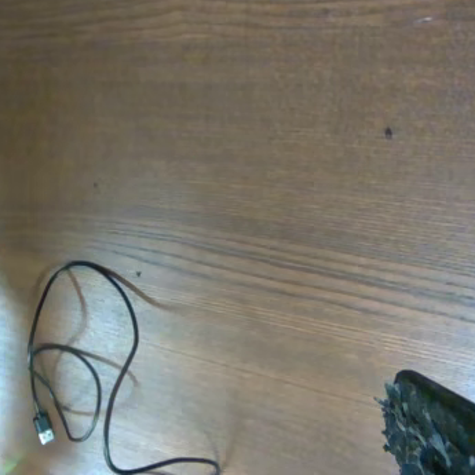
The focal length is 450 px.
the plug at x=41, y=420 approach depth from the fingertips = 0.25 metres
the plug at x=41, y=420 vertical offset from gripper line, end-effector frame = down 0.28 metres
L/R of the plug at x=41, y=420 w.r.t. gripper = left
